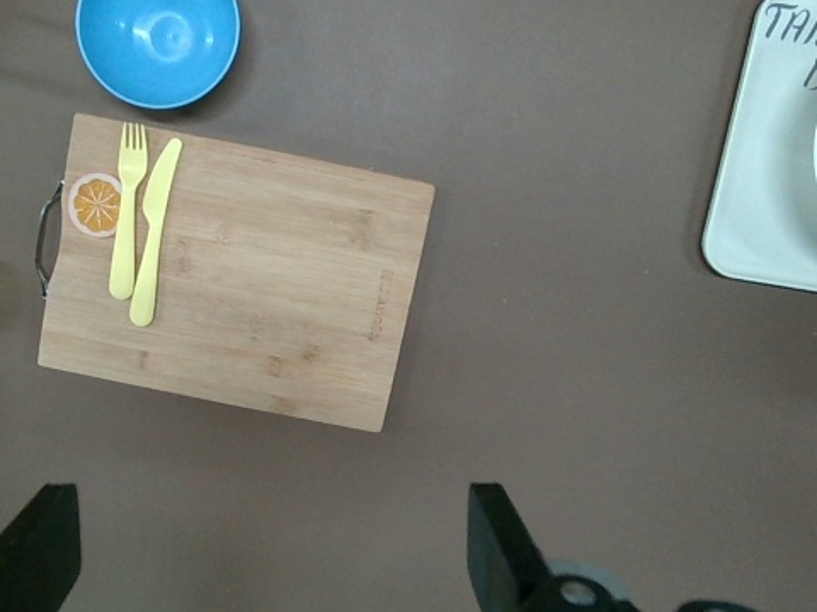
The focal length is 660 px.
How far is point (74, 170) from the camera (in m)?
0.588
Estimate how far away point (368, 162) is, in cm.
60.0
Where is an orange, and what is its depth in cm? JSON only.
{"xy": [97, 191], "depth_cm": 58.8}
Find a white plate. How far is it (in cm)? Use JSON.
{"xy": [771, 232], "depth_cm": 60.4}
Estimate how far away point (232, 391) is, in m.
0.613
